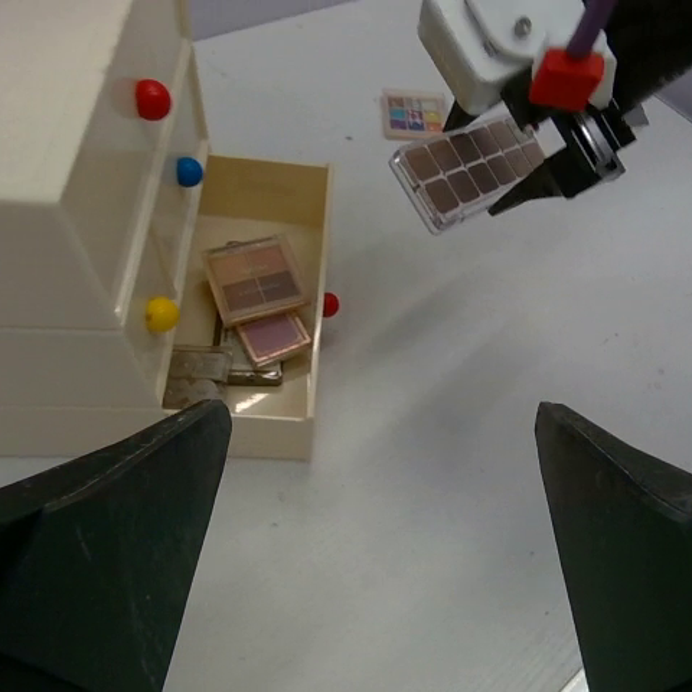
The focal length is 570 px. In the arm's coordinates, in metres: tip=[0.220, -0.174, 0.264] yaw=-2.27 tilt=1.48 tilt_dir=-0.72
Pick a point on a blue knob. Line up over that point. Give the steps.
Blue knob: pixel (188, 166)
Where the gripper would land: (331, 599)
Error right in the image ~ -0.115 m
Error up in the image ~ 0.229 m
Image right, in the arm's axes = (cos(yaw), sin(yaw)) = (cos(-2.27), sin(-2.27)) = (-0.644, -0.765)
Image up, in the arm's axes = (-sin(yaw), cos(yaw)) = (0.765, -0.644)
Move = error right * image right + error up * image up = -0.115 * (-0.644, -0.765) + 0.229 * (0.765, -0.644) = (0.249, -0.060) m
New position = tip + move = (0.220, -0.174) + (0.249, -0.060) = (0.469, -0.234) m
Length of the move = sqrt(0.249**2 + (-0.060)**2) = 0.256 m
Lined up to begin with (within 0.02 m)? 0.256 >= 0.02, so no
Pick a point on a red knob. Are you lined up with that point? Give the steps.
Red knob: pixel (153, 97)
Where the gripper would land: (331, 599)
Error right in the image ~ -0.111 m
Error up in the image ~ 0.185 m
Image right, in the arm's axes = (cos(yaw), sin(yaw)) = (cos(-2.27), sin(-2.27)) = (-0.644, -0.765)
Image up, in the arm's axes = (-sin(yaw), cos(yaw)) = (0.765, -0.644)
Move = error right * image right + error up * image up = -0.111 * (-0.644, -0.765) + 0.185 * (0.765, -0.644) = (0.213, -0.034) m
New position = tip + move = (0.220, -0.174) + (0.213, -0.034) = (0.433, -0.208) m
Length of the move = sqrt(0.213**2 + (-0.034)**2) = 0.216 m
Lined up (within 0.02 m)? 0.216 >= 0.02, so no
